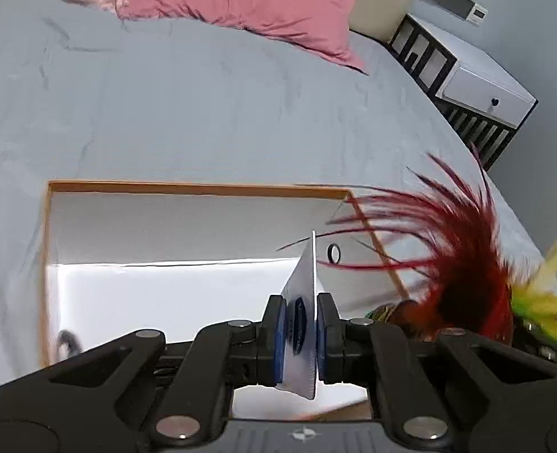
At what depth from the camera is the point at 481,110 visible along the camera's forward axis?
4.323ft

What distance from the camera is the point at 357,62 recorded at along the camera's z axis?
1.102 m

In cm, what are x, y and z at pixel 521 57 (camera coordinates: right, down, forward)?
(103.3, -71.3, 148.1)

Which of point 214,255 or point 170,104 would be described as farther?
point 170,104

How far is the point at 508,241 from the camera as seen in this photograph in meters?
0.756

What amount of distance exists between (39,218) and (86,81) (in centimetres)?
31.4

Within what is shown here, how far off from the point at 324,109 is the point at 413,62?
719mm

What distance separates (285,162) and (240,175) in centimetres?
9.5

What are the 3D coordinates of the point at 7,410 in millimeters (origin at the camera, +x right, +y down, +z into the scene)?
(-48, 33, 58)

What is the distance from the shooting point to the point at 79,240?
0.373m

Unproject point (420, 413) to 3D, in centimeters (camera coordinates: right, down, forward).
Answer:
(2.3, 3.2, 6.4)

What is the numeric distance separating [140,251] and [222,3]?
820mm

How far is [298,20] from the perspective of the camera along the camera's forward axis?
104.2cm

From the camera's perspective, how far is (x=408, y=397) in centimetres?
6.9

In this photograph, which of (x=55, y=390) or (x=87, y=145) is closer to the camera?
(x=55, y=390)

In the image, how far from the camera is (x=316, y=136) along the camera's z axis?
747 millimetres

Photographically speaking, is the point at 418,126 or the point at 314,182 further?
the point at 418,126

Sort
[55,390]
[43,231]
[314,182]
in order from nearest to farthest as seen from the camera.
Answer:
1. [55,390]
2. [43,231]
3. [314,182]

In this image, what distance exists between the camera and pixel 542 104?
139.5cm

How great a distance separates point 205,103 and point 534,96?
4.575 ft

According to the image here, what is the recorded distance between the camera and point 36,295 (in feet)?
1.182

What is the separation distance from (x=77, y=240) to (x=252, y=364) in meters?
0.329

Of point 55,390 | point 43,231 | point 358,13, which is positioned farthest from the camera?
point 358,13
